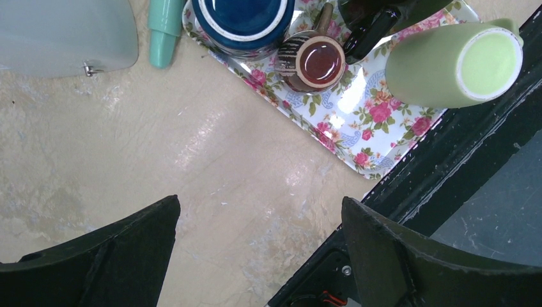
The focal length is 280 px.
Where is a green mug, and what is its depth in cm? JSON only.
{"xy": [454, 64], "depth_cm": 22.0}
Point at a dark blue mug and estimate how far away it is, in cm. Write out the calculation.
Location: (245, 25)
Endpoints: (202, 30), (287, 30)
Apparent size = 287 − 202 = 85 px
Actual size ≈ 6.8 cm
Distance = focal length × actual size / apparent size = 280 × 6.8 / 85 = 22.4 cm
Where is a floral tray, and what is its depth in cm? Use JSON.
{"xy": [367, 127], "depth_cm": 33.3}
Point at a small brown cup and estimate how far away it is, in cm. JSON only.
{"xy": [309, 64], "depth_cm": 22.6}
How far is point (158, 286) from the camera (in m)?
0.118
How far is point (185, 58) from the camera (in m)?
0.302
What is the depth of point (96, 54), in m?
0.242
